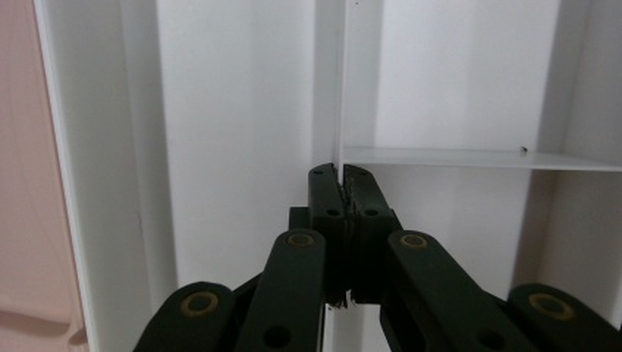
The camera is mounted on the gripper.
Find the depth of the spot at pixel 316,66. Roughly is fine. Roughly 0.17 metres.
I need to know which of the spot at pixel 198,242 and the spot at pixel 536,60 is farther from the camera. The more distant is the spot at pixel 198,242.
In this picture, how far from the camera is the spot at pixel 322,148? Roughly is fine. Looks like 0.17 metres.
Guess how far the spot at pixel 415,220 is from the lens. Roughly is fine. About 0.18 metres.
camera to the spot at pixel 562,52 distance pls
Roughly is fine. Estimated at 0.16 metres.
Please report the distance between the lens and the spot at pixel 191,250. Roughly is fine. 0.19 metres.
